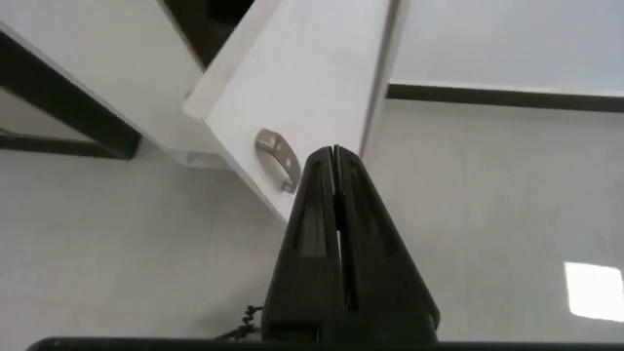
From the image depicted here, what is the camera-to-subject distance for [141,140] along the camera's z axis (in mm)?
1072

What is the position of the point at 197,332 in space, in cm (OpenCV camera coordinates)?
(-32.1, 45.1, 89.5)

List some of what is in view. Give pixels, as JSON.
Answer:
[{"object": "handle", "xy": [278, 158]}]

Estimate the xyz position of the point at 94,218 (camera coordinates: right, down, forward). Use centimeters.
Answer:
(-69.5, 14.4, 101.2)

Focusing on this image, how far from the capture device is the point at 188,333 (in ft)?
2.941

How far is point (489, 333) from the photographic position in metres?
0.798

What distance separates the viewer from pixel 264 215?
96.7 centimetres

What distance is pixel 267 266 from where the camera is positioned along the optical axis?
3.028 feet

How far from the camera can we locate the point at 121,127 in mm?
983

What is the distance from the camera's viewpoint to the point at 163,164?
1037mm

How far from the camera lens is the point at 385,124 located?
0.983m
